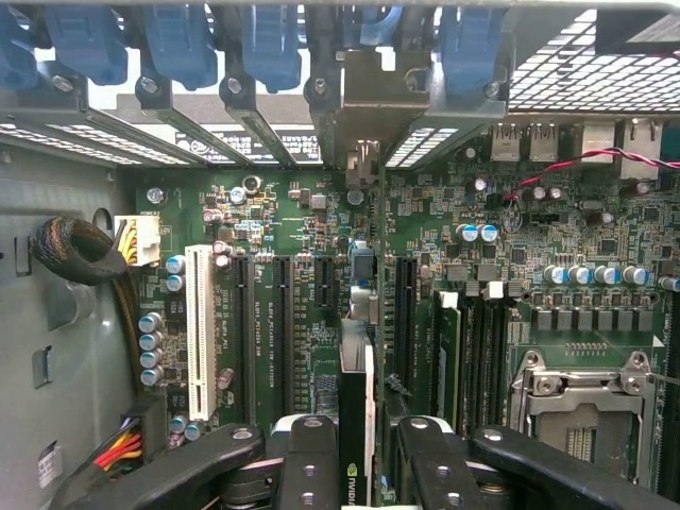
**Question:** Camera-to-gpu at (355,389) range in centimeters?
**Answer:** 13.1 cm.

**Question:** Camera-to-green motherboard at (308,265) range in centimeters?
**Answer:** 21.2 cm.

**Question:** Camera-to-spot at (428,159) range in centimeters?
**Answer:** 17.5 cm.

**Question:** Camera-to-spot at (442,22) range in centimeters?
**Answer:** 8.7 cm.

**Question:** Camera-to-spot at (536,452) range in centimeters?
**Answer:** 9.2 cm.

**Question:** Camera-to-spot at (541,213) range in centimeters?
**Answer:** 20.8 cm.

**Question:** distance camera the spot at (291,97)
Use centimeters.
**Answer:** 9.9 cm.

